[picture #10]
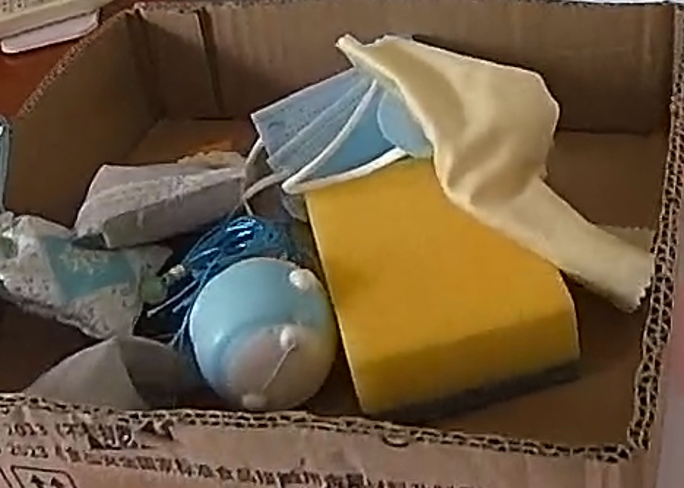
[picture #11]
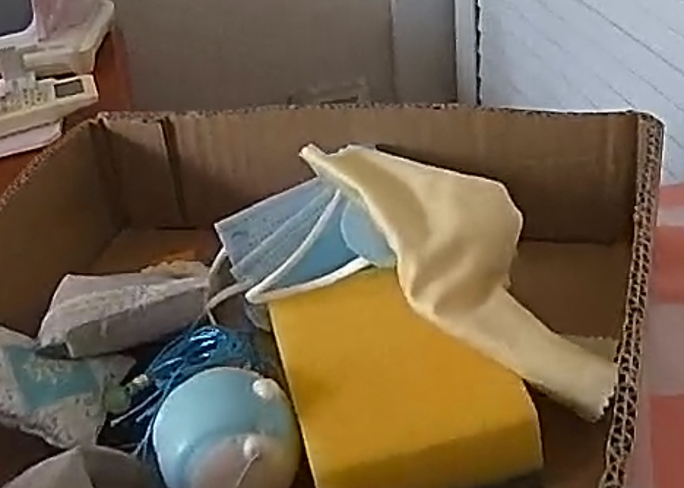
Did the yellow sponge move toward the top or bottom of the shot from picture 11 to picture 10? top
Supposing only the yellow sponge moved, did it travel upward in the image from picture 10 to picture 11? no
